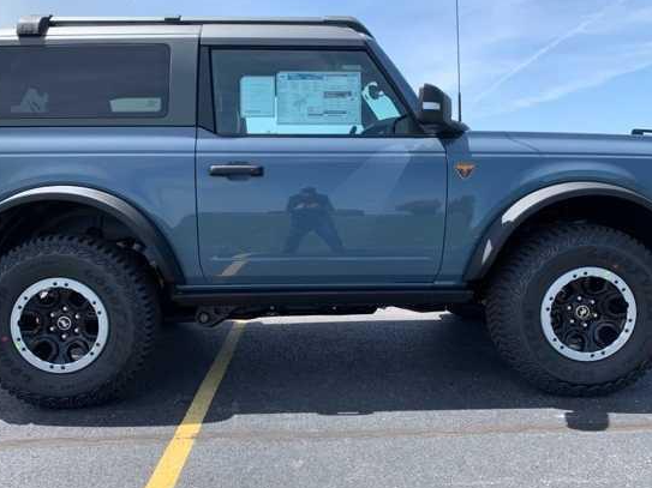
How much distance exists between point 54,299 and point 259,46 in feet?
6.20

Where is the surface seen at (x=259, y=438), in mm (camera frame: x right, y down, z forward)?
(-337, 991, 2786)

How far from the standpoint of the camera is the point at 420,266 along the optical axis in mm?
3277

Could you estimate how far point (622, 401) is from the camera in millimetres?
3249

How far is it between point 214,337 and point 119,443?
181 cm

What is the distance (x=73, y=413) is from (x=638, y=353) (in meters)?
3.27

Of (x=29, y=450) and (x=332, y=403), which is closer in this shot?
(x=29, y=450)

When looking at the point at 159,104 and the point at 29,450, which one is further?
the point at 159,104

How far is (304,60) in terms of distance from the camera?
3269 millimetres

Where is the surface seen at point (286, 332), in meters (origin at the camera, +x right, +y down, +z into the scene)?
(-0.34, 0.76, 4.66)

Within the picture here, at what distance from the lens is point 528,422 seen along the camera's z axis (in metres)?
2.97

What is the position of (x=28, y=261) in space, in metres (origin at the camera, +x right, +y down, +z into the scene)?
(-1.66, 0.10, 3.00)

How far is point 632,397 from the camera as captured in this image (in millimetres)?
3303

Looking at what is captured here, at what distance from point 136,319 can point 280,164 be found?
46.9 inches

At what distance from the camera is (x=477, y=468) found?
8.24 feet

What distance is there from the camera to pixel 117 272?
10.0 ft

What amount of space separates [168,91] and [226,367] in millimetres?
1876

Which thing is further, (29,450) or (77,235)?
(77,235)

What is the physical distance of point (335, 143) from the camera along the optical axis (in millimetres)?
3165

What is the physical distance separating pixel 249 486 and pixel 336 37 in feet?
8.15

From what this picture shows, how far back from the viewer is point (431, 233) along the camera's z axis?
3215 mm
